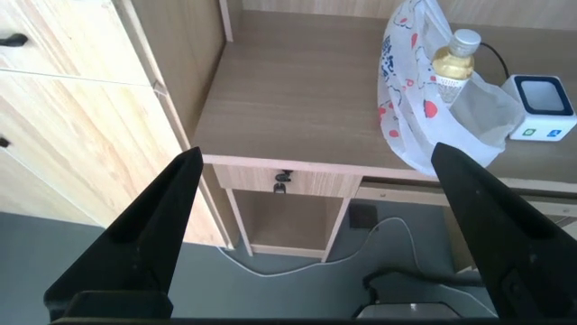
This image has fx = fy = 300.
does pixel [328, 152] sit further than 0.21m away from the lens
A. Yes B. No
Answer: A.
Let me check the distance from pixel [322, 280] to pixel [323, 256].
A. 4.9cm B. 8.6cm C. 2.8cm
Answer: B.
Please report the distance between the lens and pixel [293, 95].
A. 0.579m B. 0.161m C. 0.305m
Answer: A.
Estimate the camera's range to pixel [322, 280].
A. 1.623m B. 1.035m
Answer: B.
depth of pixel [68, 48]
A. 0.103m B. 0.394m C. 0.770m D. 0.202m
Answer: B.
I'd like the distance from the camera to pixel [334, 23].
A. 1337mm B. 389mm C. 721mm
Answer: C.
